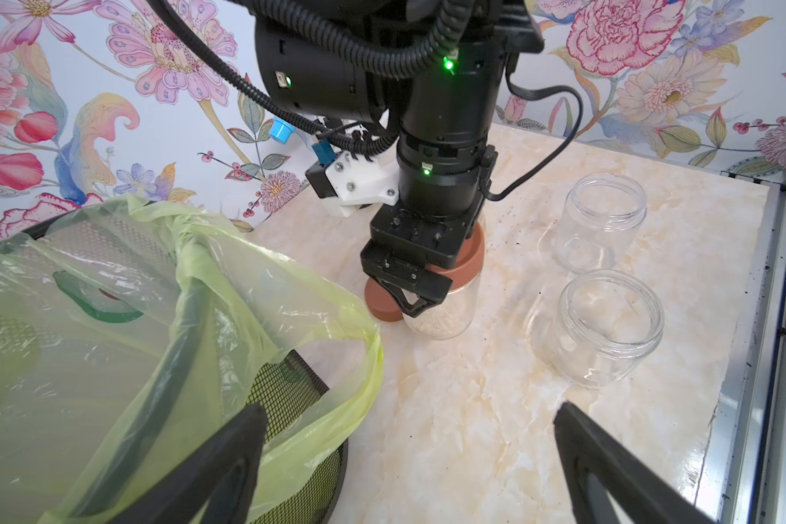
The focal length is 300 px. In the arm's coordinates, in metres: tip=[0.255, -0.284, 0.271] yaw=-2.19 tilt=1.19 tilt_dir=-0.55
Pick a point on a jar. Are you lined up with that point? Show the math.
Jar: at (580, 252)
Spot straight below the gripper: (458, 492)
Offset right in the image ≈ 0.202 m
Offset up in the image ≈ 0.253 m
Image right, in the arm's axes = (cos(yaw), sin(yaw)) = (cos(-2.19), sin(-2.19)) = (-0.580, -0.814)
Image up, in the arm's axes = (-sin(yaw), cos(yaw)) = (0.814, -0.580)
Move = offset right × image right + offset up × image up = 0.202 × (-0.580, -0.814) + 0.253 × (0.814, -0.580) = (0.089, -0.311) m
Target = tip + move = (0.255, -0.284) + (0.089, -0.311) = (0.344, -0.595) m
Distance to move = √(0.089² + (-0.311)²) = 0.323 m
Lined up (within 0.02 m)? 0.323 ≥ 0.02, so no
